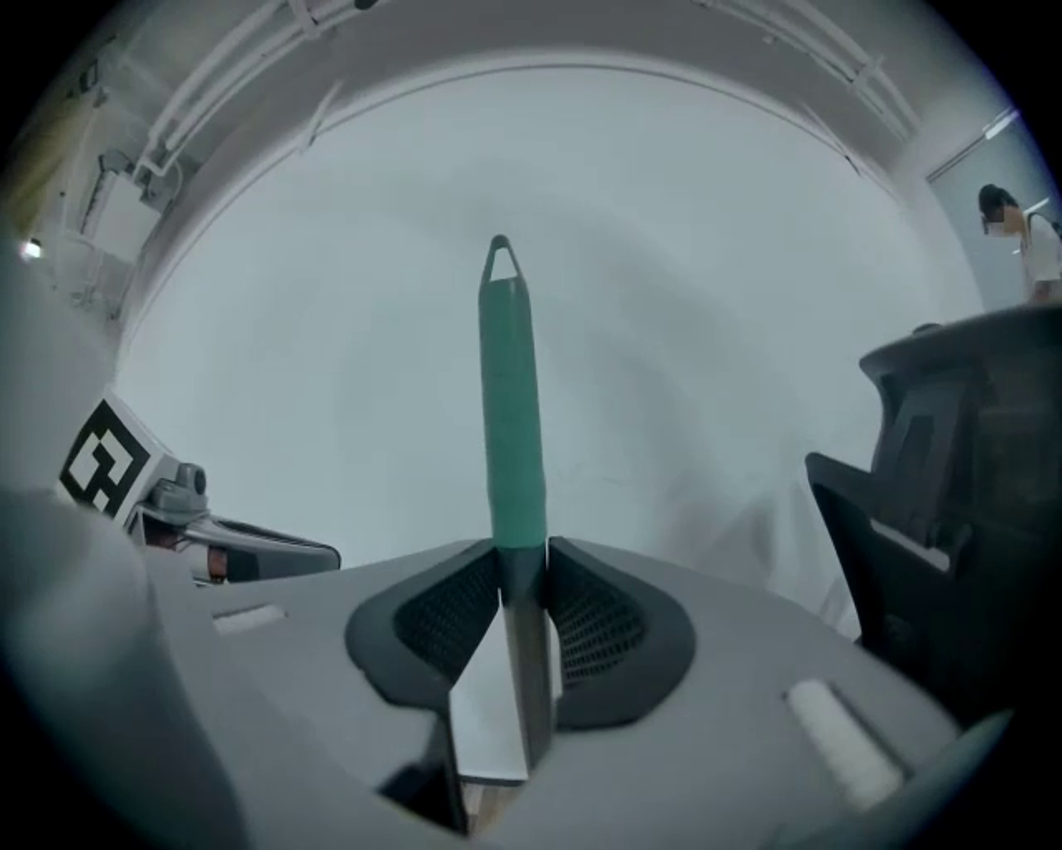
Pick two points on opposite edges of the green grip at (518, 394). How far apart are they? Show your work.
Physical size ≈ 2.2 cm
Edge pixels: (483, 396), (538, 393)
Size in the image = sqrt((538 - 483)^2 + (396 - 393)^2) = 55 px
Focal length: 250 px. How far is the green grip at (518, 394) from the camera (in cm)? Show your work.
Distance = focal length * physical size / size in the image = 250 * 2.2 / 55 = 10.0 cm
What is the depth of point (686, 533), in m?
0.347
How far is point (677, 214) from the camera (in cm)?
35.7
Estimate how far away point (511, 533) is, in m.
0.094
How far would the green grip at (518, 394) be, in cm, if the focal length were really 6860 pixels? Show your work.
Distance = focal length * physical size / size in the image = 6860 * 2.2 / 55 = 274.4 cm
